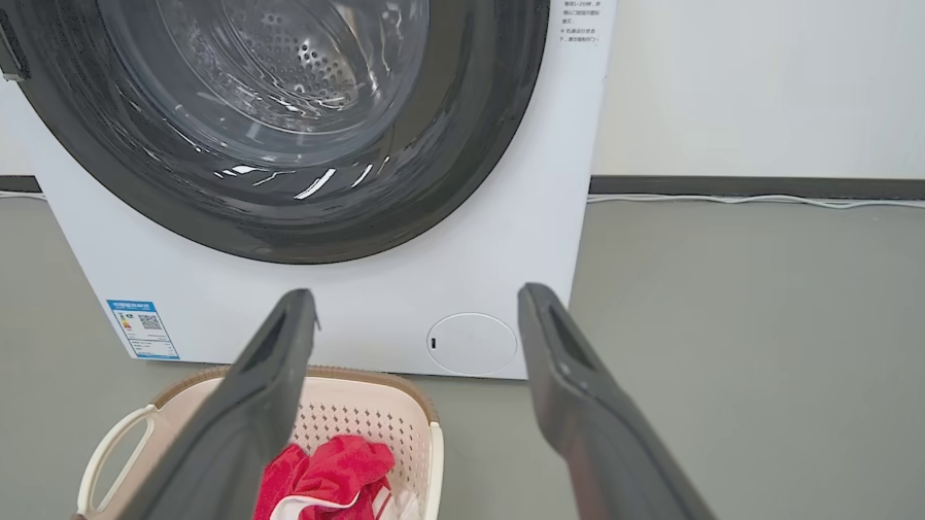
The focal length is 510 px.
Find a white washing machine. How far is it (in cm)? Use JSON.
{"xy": [297, 21], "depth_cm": 52.4}
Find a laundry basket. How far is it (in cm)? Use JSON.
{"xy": [370, 404], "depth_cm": 56.1}
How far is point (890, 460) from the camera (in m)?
0.583
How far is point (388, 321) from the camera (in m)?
0.674
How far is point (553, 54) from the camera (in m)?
0.454
